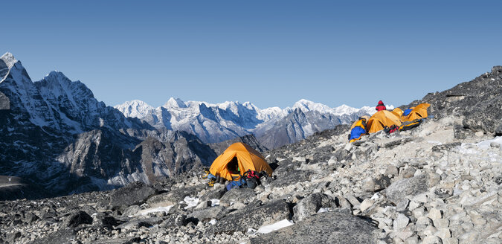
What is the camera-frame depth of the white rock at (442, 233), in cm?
803.9
